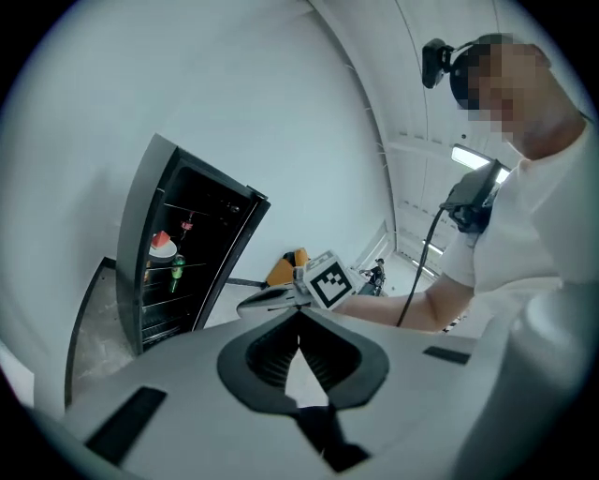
**Question:** Need the camera-distance difference: pixel 270,247 minus pixel 298,150. A rough figure will do.
**Answer:** 0.4 m

**Question:** Pixel 394,195 vs pixel 294,259: is the first one farther from the camera? Write 1 for yes and 0 for no.
**Answer:** 1

**Question:** What's the spatial distance between pixel 270,247 and pixel 294,259? A rough figure will do.
**Answer:** 0.4 m

**Question:** How far away does pixel 284,112 sit from the point where this was shot? A rough figure will do.
**Answer:** 0.9 m

**Question:** How far back from the lens is pixel 360,194? A rough figure will do.
**Answer:** 2.1 m

**Question:** What's the depth to pixel 353,202? A rough figure will do.
**Answer:** 2.1 m

